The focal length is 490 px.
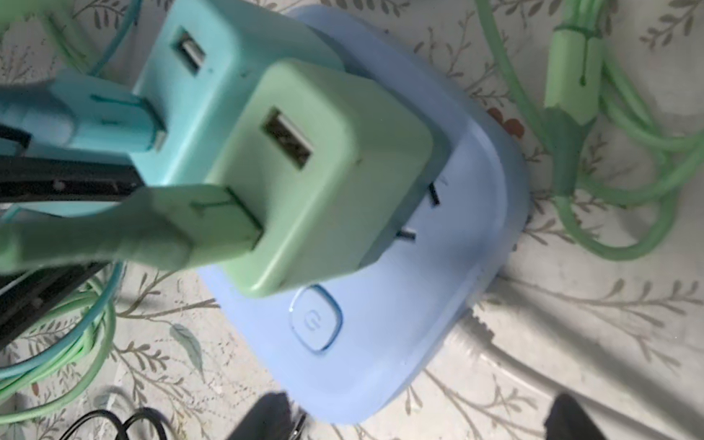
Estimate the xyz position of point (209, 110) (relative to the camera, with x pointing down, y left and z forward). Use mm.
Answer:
(-21, 28, 101)

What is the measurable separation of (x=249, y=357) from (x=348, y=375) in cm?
7.6

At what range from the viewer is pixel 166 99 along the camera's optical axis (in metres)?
0.106

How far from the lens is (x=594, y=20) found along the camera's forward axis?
0.116 meters

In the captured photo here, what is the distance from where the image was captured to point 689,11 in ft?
0.364

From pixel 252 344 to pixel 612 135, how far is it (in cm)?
12.3

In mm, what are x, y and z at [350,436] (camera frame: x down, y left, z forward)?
(70, -1, 185)

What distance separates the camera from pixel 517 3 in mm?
136

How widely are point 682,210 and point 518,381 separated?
0.067 meters

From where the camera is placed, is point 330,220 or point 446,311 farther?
point 446,311

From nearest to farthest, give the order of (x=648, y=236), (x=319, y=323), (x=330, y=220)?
(x=330, y=220) → (x=648, y=236) → (x=319, y=323)

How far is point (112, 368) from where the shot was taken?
0.261m

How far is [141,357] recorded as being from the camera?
24.8 cm

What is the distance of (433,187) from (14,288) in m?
0.129

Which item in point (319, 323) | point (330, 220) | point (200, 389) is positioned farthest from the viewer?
point (200, 389)

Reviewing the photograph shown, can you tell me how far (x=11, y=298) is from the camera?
16.4cm

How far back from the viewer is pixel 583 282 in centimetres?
13.4

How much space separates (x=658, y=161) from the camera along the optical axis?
119mm

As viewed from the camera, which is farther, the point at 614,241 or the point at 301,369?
the point at 301,369

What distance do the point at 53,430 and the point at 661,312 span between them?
29.6cm

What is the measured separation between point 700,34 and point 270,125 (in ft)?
0.361

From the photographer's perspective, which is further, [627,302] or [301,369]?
[301,369]

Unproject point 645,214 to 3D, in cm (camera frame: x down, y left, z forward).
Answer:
(-0.1, -7.9, 12.3)
